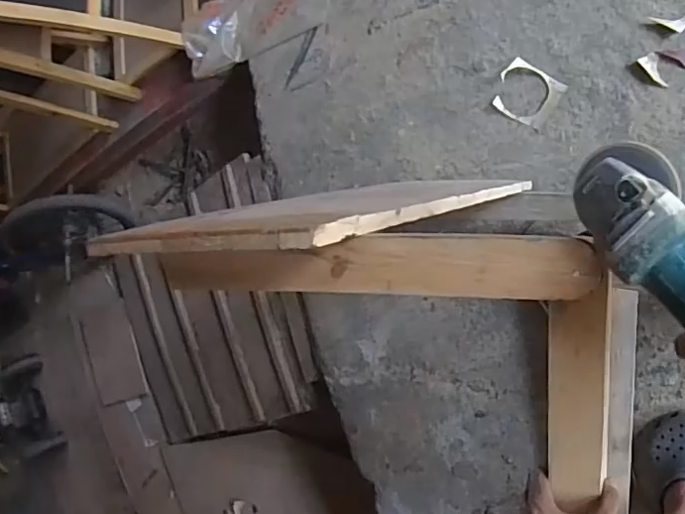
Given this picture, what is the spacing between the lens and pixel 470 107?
119.6cm

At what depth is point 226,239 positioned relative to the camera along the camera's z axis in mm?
503

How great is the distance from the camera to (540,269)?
0.45 metres

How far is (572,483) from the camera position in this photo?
48.5cm

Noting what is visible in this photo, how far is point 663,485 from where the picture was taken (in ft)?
3.17

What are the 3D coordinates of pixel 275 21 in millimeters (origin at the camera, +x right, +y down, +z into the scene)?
(-201, -568, 1447)

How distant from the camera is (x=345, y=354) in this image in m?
1.33

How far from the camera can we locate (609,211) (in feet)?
1.37

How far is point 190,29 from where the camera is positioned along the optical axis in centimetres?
147.3

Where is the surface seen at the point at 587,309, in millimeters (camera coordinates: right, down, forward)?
(192, 40, 458)

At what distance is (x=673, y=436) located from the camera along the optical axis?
0.97 metres

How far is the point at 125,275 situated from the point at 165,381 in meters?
0.36

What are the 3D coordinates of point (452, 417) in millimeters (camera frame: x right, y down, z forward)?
(220, 326, 1213)
